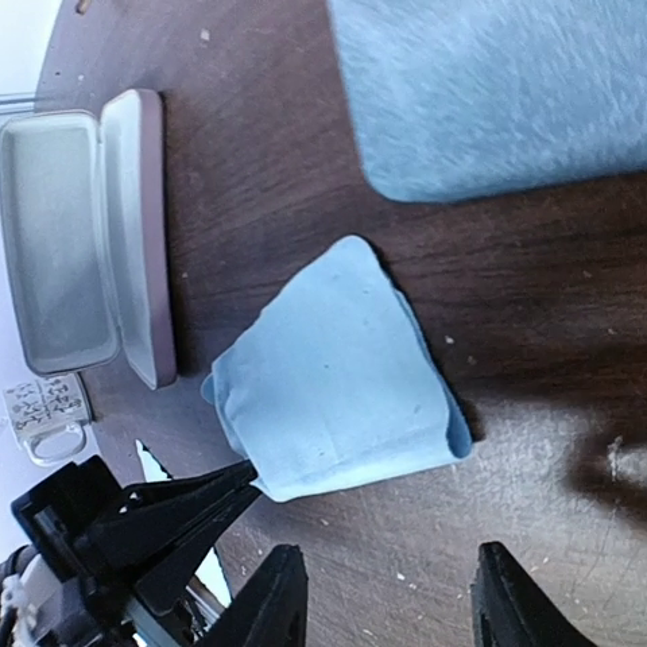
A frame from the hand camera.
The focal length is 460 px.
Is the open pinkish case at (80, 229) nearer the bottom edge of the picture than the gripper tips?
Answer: no
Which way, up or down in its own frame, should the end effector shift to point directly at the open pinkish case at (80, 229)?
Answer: up
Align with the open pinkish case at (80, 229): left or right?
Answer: left
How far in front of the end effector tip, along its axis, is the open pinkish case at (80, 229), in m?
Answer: 0.178m
